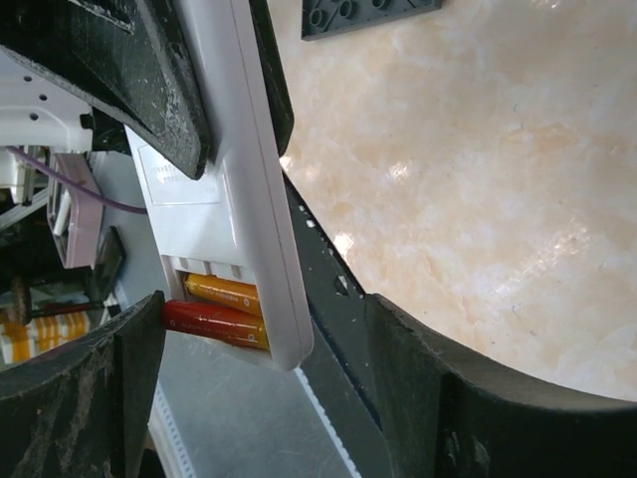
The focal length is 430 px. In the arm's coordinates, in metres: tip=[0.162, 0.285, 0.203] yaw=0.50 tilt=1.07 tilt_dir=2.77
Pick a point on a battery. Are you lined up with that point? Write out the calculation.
Battery: pixel (210, 321)
Spot straight below the gripper: (265, 301)
Offset right in the picture ≈ 0.009 m (measured in the arm's xy plane; from this camera angle, the point appears left of the landing spot)
Offset up in the picture ≈ 0.001 m
Picture right, in the arm's axes = (cos(yaw), sin(yaw)) = (cos(0.50), sin(0.50)) = (0.878, 0.479)
Picture up, in the arm's axes = (-sin(yaw), cos(yaw)) = (-0.479, 0.878)
Move = offset right * picture right + offset up * picture up = 0.009 * (0.878, 0.479) + 0.001 * (-0.479, 0.878) = (0.007, 0.005) m
Goal = tip + move = (0.162, 0.285) + (0.007, 0.005) = (0.169, 0.290) m
Distance to move = sqrt(0.007^2 + 0.005^2) = 0.009 m
Lined up (within 0.02 m)? 0.009 < 0.02, so yes
